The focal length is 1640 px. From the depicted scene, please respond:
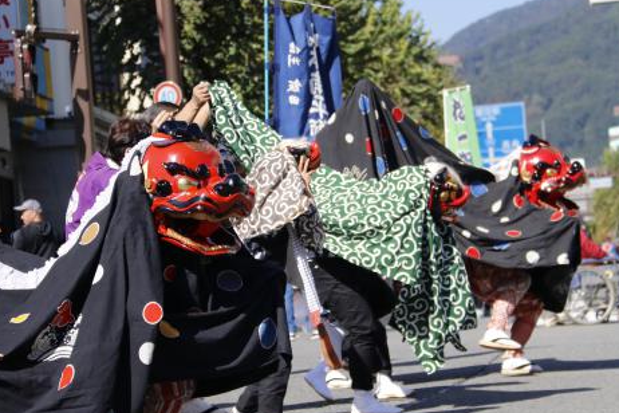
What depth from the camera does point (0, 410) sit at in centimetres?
688

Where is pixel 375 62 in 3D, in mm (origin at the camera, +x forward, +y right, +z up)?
(32601, 1318, 2862)

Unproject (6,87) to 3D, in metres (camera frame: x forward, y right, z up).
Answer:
(26.96, -4.99, 1.95)

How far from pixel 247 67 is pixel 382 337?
55.9 feet

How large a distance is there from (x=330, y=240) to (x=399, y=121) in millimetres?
1902

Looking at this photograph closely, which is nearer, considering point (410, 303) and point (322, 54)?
point (410, 303)

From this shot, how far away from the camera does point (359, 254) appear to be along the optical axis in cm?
1024

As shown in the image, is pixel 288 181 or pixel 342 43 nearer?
pixel 288 181

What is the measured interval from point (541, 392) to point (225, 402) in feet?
7.50

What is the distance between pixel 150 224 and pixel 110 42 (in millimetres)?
19672

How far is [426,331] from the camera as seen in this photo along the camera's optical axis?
10.8 metres

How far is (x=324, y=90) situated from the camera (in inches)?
882

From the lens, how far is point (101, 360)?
6.89m

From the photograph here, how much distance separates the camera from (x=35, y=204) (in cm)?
1310

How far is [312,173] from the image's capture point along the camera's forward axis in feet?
34.3

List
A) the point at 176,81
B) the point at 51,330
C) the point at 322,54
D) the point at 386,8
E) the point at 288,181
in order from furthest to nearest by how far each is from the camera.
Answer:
1. the point at 386,8
2. the point at 322,54
3. the point at 176,81
4. the point at 288,181
5. the point at 51,330

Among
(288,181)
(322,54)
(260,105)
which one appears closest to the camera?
(288,181)

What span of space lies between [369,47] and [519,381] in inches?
739

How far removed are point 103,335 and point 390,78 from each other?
106ft

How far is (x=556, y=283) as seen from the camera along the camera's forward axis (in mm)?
12715

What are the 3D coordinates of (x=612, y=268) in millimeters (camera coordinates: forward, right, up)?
(21211, 3920, -805)

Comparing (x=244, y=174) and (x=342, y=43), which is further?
(x=342, y=43)

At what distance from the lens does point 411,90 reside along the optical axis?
127 ft
